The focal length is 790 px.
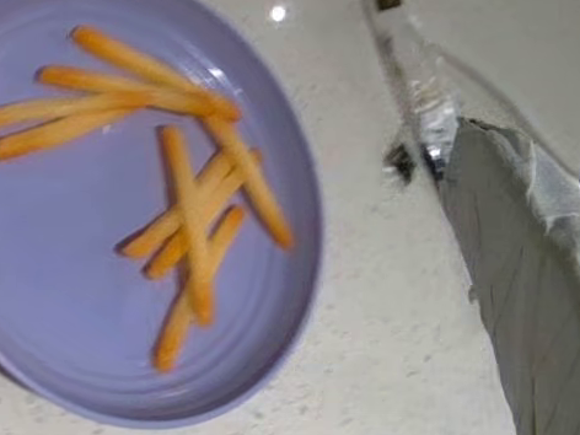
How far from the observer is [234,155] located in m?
0.357

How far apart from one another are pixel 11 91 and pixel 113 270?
83mm

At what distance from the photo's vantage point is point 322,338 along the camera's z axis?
15.82 inches

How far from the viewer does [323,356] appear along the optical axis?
1.313 feet

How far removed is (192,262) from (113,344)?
0.050 m

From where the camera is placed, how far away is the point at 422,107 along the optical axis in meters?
0.479

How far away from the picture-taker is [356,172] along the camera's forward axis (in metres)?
0.437

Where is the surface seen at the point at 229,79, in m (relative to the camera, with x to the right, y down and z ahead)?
(-0.029, -0.064, 0.365)

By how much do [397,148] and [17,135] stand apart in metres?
0.235

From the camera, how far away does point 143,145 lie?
1.092 ft

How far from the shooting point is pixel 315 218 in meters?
0.382

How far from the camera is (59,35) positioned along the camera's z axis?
1.032ft

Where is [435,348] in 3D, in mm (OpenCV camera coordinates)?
(74, 70, 457)

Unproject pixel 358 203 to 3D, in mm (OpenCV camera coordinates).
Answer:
(33, -8, 434)

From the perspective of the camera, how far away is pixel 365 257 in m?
0.431
